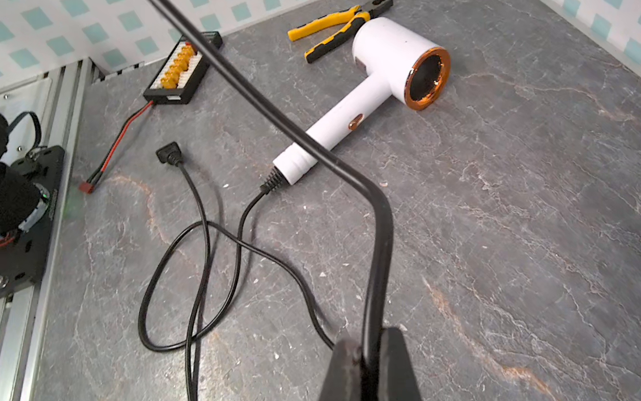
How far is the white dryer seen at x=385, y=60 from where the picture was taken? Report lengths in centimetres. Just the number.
42.9

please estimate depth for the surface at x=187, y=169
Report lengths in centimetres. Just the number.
50.1

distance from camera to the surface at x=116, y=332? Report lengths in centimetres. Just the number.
40.9

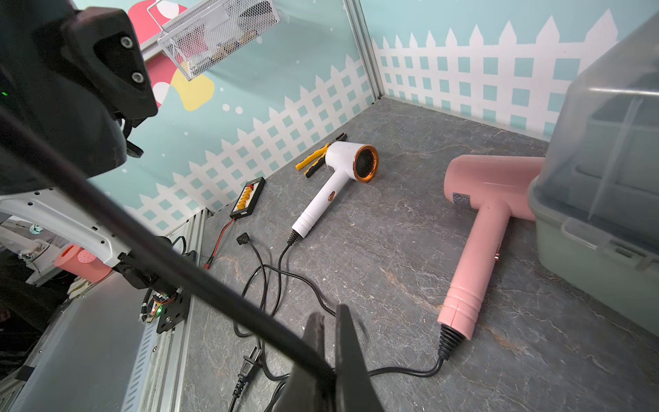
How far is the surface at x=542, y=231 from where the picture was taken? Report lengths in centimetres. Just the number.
22.6

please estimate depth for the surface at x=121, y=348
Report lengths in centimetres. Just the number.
50.2

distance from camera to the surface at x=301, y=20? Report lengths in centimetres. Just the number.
66.6

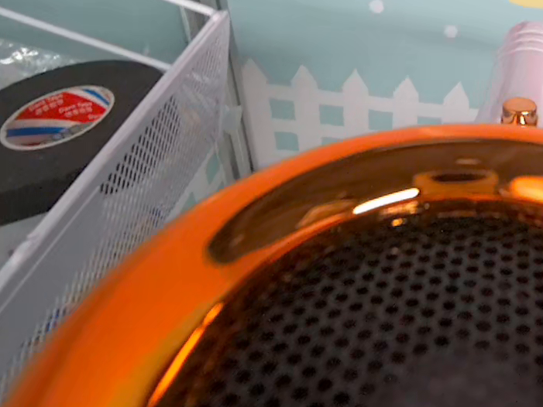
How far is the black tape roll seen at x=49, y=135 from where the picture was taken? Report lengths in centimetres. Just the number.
26.7

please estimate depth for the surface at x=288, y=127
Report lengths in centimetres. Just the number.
66.9

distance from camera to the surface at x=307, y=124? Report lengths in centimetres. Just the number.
65.7

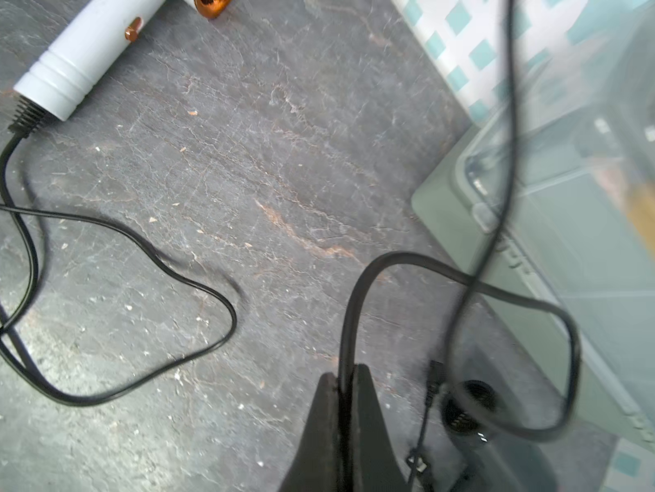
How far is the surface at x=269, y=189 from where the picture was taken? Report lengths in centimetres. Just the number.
30.6

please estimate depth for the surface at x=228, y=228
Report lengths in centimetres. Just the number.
28.8

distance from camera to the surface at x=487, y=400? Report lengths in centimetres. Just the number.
30.1

